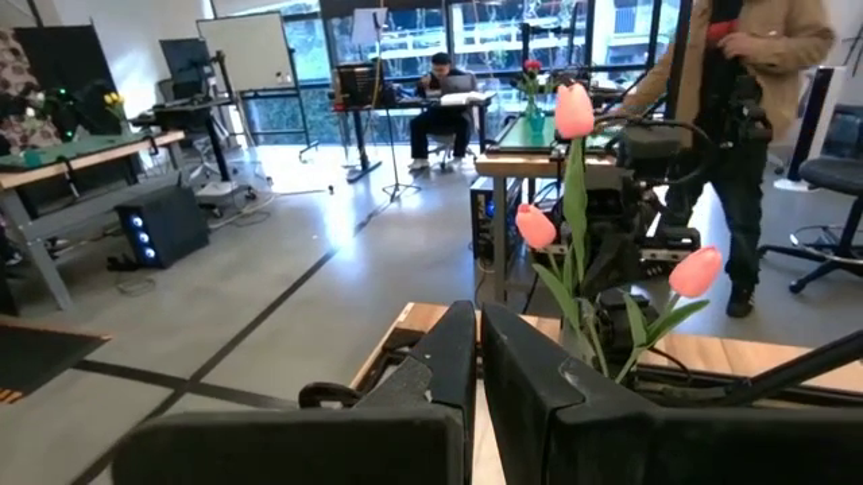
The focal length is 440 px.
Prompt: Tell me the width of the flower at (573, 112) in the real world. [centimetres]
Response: 3.1cm.

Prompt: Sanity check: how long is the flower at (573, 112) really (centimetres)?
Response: 4.5cm.

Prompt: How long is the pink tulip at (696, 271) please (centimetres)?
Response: 5.4cm.

